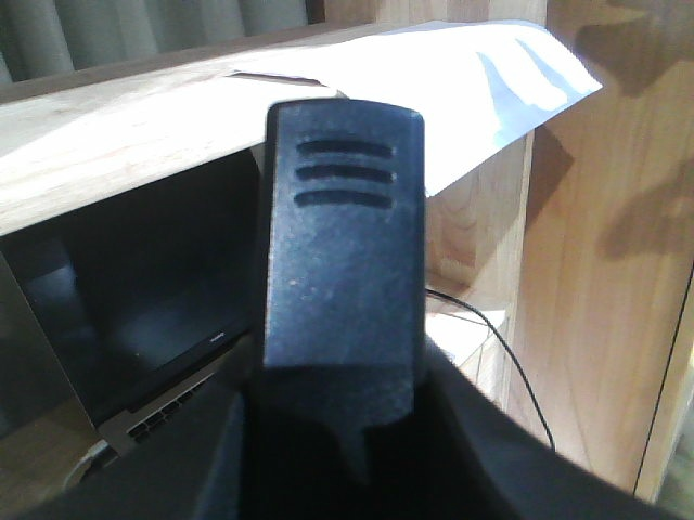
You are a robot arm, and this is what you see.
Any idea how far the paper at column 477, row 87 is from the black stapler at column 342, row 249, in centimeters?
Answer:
36.4 cm
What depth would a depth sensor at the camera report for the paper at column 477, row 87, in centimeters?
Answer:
41.9 cm
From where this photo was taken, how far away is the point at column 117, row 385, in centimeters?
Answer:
55.4 cm
